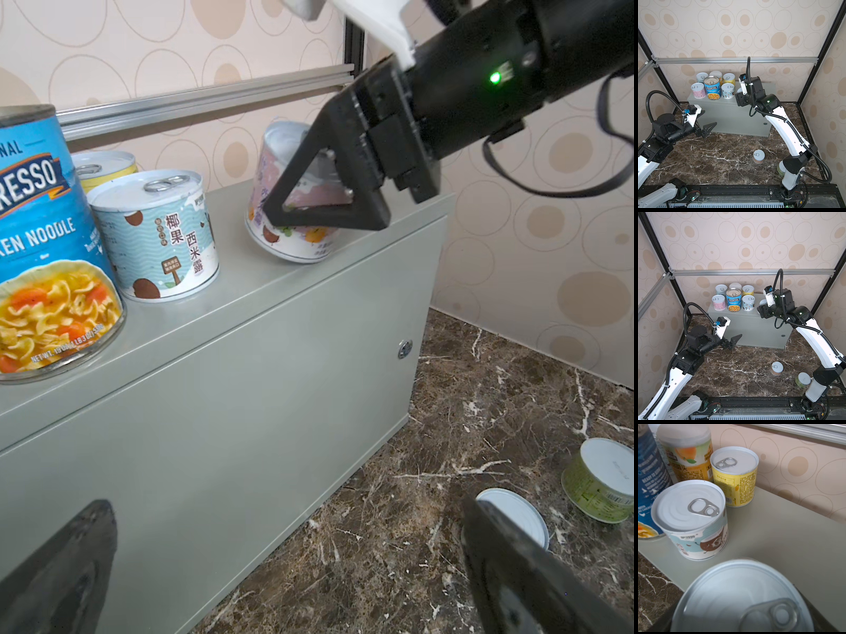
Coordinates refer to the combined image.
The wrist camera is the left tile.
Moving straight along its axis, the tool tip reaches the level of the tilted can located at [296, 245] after 184 mm.
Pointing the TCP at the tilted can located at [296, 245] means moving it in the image up.
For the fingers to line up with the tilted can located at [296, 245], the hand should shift 7 mm to the right.
